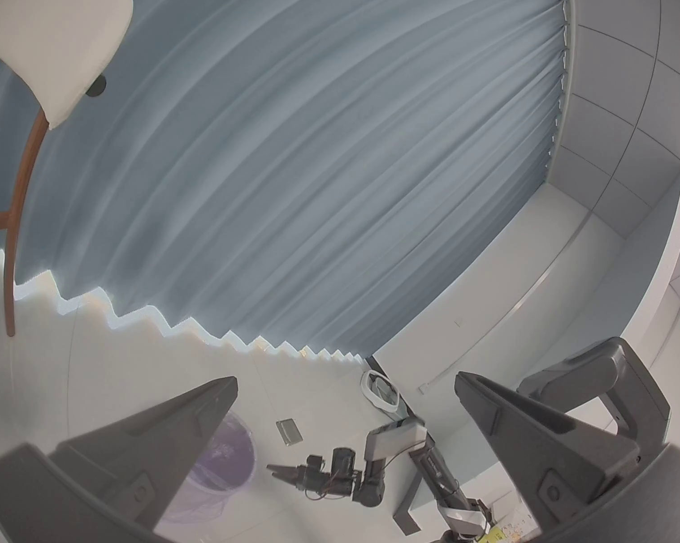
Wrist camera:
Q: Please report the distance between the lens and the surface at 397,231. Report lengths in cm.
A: 111.5cm
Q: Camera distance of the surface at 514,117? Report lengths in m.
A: 0.966m
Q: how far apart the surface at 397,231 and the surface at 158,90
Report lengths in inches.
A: 41.2in
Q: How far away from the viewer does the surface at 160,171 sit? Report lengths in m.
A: 0.470m
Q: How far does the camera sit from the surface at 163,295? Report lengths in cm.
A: 71.3cm
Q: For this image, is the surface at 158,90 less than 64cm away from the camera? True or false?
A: True
